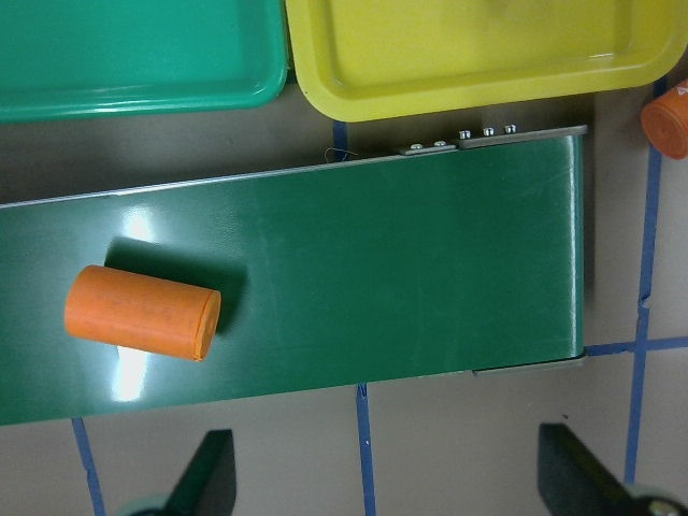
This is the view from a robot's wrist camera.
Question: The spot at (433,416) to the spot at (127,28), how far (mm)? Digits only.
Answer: 385

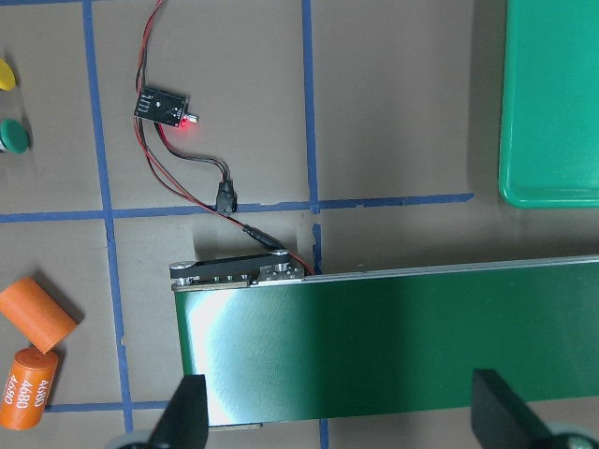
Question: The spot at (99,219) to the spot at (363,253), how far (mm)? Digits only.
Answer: 311

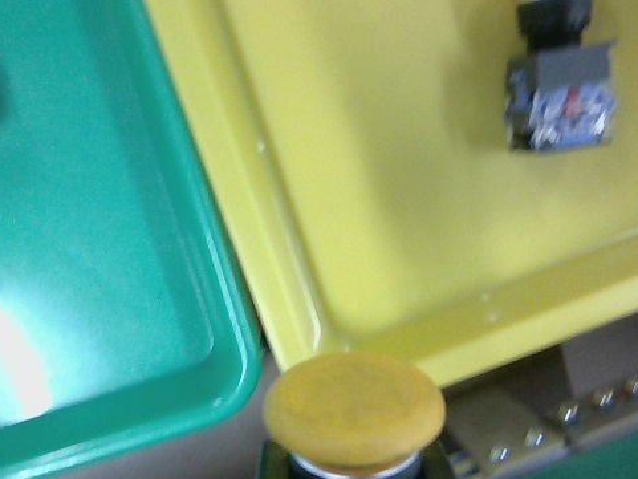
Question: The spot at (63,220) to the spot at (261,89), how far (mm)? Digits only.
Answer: 115

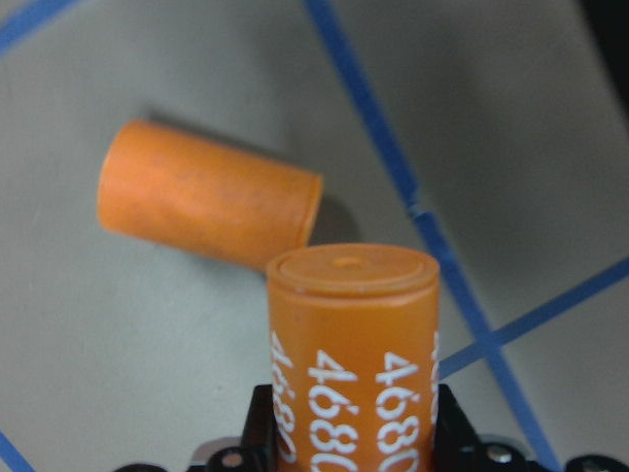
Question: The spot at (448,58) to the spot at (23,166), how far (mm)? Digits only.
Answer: 207

